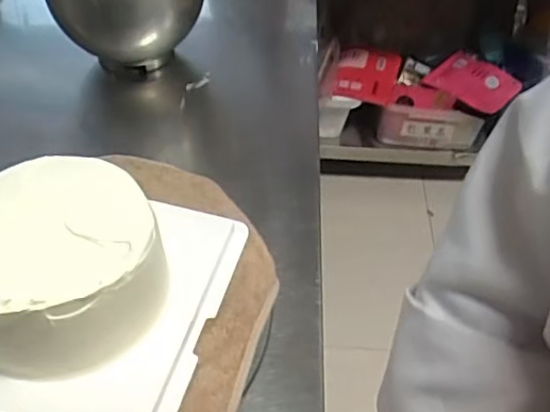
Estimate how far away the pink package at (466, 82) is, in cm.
158.7
